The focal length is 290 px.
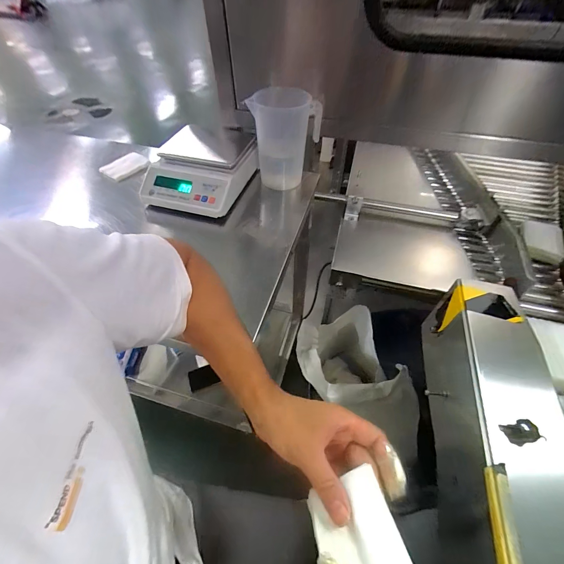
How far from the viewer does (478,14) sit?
1.191 metres

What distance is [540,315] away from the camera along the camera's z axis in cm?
51.3

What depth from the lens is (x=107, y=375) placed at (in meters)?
0.241

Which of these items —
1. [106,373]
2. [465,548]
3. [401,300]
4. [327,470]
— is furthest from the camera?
[401,300]

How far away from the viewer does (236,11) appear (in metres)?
0.507

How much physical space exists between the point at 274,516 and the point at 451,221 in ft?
2.235

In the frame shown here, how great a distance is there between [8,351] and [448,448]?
82.9 centimetres

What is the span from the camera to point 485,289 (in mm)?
466

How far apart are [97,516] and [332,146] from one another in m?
2.529

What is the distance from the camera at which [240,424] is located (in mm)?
909

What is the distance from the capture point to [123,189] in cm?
66.2

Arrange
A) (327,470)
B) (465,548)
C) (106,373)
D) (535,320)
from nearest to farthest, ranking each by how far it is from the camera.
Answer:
1. (106,373)
2. (327,470)
3. (535,320)
4. (465,548)

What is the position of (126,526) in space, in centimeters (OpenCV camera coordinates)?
(-12.4, 19.5, 23.3)

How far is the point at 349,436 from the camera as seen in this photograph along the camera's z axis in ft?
1.024

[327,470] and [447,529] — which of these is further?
[447,529]

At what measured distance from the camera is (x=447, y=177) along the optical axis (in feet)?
2.632

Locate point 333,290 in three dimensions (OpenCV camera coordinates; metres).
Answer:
(0.107, 0.018, 0.612)

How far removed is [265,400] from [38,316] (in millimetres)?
221

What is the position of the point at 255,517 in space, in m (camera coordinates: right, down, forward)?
(-0.049, 0.429, 0.533)

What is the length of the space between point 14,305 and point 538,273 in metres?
0.771

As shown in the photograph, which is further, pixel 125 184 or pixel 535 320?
pixel 125 184

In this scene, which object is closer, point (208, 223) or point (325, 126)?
point (208, 223)

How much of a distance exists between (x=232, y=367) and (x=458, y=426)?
0.613 metres
